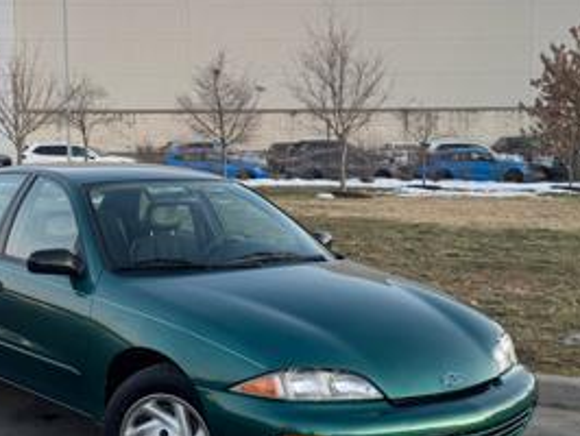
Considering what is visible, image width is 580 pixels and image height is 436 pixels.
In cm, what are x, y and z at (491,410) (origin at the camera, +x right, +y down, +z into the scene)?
(82, 79, 410)

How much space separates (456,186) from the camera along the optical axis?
101 feet

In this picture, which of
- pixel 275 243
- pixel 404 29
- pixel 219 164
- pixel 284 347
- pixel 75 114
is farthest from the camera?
pixel 404 29

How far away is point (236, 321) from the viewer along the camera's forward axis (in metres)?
4.09

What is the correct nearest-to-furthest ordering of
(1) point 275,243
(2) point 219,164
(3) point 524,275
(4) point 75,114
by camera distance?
(1) point 275,243 < (3) point 524,275 < (2) point 219,164 < (4) point 75,114

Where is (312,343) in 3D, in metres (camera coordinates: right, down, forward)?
(0.09, 0.50, 3.97)

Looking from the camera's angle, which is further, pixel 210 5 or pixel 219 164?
pixel 210 5

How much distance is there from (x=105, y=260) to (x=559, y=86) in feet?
95.5

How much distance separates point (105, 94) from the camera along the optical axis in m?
55.0

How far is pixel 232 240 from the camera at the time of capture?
517cm

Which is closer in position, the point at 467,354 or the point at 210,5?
the point at 467,354

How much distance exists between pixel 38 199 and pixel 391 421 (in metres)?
2.51

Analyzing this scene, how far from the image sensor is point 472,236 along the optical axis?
14985mm

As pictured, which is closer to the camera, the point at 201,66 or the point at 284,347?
the point at 284,347

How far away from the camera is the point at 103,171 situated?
5.54m

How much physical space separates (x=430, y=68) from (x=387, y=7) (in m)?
4.53

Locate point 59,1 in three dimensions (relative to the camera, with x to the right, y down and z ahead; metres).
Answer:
(-13.34, -12.59, 55.87)

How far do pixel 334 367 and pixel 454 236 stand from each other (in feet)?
37.0

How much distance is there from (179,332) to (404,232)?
38.1 feet

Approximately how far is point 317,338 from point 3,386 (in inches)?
124

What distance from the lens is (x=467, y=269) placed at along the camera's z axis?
11277 mm

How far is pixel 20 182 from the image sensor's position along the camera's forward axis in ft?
18.5

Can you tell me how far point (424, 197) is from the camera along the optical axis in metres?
25.8
